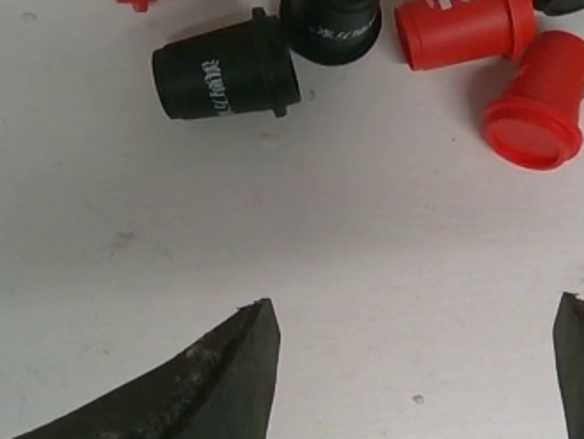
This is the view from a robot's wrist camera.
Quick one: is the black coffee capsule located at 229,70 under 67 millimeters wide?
yes
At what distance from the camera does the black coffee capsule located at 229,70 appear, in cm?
22.0
